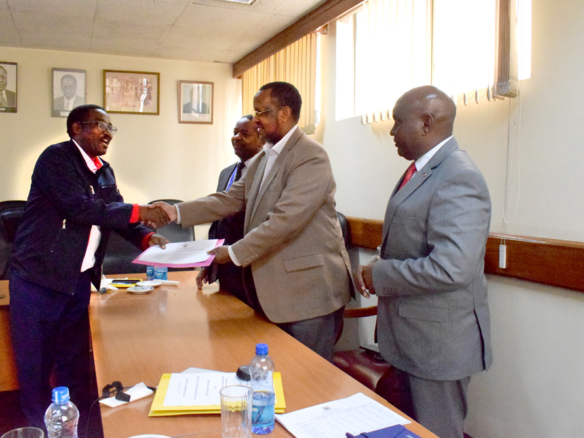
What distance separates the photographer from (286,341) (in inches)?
72.5

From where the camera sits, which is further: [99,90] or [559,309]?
[99,90]

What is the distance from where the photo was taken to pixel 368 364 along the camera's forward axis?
2.38 meters

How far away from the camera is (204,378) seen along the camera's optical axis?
4.68 ft

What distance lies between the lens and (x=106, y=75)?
211 inches

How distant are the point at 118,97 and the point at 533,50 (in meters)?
4.51

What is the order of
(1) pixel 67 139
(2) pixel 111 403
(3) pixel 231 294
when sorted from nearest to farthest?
(2) pixel 111 403 < (3) pixel 231 294 < (1) pixel 67 139

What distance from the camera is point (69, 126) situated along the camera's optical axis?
2482mm

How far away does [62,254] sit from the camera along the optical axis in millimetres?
2256

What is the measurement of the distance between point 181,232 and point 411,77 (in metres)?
2.42

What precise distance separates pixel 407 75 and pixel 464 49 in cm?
46

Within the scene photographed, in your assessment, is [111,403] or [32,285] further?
[32,285]

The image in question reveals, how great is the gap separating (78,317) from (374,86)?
2250 millimetres

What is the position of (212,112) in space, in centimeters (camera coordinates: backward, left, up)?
(-584, 95, 128)

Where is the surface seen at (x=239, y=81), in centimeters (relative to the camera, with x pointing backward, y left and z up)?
(-589, 63, 166)

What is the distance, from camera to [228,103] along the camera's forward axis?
19.3 feet

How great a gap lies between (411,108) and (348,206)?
6.37 ft

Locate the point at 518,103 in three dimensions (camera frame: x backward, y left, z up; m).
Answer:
(-2.18, -1.01, 0.51)

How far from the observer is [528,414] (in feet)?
7.06

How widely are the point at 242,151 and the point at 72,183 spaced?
59.4 inches

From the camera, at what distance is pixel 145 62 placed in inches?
217

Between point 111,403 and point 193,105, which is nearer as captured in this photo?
point 111,403

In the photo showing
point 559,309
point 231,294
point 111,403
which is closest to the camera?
point 111,403
